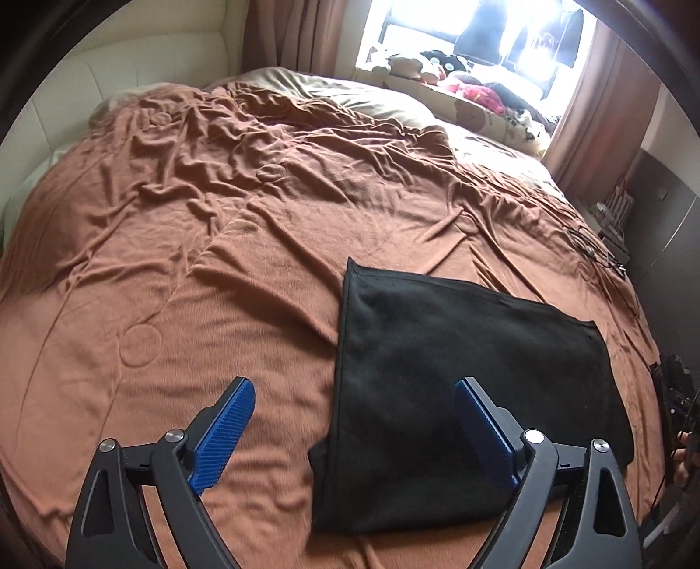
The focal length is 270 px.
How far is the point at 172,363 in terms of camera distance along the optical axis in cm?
20.4

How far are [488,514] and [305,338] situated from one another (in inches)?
9.55

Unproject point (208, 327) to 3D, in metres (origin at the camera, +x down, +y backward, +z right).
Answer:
(0.022, -0.237, -0.138)

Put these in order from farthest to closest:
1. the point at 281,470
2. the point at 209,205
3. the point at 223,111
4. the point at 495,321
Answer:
the point at 223,111, the point at 209,205, the point at 495,321, the point at 281,470

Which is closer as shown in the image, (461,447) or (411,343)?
(461,447)

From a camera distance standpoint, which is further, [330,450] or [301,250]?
[301,250]

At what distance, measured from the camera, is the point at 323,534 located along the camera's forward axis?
5.63 inches

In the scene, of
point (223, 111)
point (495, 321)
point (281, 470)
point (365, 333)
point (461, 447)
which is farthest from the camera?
point (223, 111)

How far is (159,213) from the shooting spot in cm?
32.6

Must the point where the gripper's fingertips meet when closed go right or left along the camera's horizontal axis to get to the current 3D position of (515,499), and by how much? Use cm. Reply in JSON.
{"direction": "right", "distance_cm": 4.0}

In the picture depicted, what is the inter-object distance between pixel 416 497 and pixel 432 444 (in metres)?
0.05

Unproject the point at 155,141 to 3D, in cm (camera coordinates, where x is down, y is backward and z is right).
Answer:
(-29.6, -32.7, -35.6)

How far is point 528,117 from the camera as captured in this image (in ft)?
3.48

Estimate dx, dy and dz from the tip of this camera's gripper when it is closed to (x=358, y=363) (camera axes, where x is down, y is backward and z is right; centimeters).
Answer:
(1.8, -10.5, 0.7)

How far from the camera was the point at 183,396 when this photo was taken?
18.9cm

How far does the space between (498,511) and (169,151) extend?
2.237ft

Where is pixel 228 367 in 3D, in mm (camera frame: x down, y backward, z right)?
(55, -216, -108)

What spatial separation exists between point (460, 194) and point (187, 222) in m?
0.51

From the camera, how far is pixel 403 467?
0.18m

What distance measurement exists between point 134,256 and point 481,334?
448 mm

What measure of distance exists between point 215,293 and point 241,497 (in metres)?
0.20

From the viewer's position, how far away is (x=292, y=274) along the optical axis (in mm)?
304

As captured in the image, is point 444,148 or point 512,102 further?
point 512,102

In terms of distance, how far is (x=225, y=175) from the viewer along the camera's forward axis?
0.41 metres

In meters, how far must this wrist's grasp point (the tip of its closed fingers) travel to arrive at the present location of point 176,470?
0.09

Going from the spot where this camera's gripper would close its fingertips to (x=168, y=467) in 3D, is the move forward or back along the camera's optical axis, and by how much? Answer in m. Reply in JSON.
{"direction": "back", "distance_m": 0.079}

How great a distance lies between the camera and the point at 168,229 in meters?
0.31
